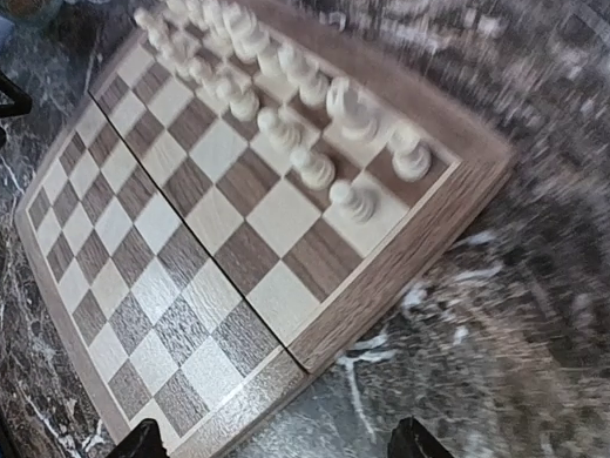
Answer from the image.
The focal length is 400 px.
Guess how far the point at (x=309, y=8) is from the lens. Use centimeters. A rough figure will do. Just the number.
25
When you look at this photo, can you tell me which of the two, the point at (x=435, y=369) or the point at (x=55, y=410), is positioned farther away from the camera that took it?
point at (x=55, y=410)
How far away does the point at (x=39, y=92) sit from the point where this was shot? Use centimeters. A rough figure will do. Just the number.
38
